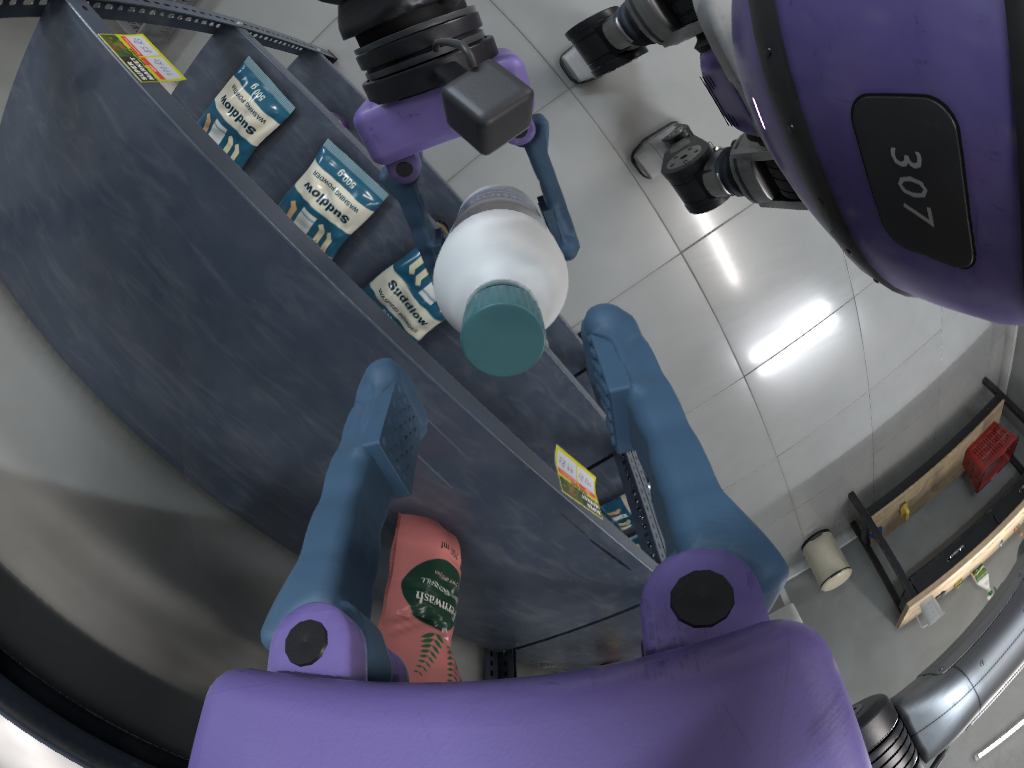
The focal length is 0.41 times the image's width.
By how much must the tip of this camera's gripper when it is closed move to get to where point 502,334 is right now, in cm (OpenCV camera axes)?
(0.1, -1.4, 1.7)

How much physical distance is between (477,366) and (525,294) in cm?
3.3

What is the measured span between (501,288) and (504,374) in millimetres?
33

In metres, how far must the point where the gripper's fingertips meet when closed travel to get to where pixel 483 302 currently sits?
0.029

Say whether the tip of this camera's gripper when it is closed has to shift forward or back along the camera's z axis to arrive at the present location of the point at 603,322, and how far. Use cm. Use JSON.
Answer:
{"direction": "back", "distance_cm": 1.9}

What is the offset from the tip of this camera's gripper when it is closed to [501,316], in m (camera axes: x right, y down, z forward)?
(0.000, -0.020, 0.013)

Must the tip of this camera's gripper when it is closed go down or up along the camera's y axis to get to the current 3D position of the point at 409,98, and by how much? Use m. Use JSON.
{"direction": "up", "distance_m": 0.129}

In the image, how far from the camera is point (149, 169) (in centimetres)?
24.6

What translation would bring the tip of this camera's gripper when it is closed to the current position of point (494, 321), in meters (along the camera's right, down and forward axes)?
(-0.002, -0.019, 0.014)

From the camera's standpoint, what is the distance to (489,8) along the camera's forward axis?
80.4cm

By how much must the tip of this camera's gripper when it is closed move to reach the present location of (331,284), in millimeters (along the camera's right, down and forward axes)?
(-148, -80, 191)

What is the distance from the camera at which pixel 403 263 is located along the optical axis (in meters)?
0.675

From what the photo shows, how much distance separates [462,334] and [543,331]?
2.9 centimetres

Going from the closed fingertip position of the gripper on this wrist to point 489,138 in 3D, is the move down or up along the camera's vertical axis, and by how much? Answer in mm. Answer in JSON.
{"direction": "up", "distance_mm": 78}

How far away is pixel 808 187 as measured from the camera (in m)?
0.257

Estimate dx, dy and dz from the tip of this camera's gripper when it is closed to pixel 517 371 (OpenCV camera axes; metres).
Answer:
(0.006, -0.001, 0.026)

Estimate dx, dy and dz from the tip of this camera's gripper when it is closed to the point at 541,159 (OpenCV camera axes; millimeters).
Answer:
(20, -120, 74)

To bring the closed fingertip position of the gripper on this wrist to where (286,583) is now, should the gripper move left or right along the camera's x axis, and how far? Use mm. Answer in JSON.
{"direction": "left", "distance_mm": 42}

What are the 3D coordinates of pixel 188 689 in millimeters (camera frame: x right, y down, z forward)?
(-385, 364, 303)

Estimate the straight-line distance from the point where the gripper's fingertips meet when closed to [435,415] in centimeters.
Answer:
28.2
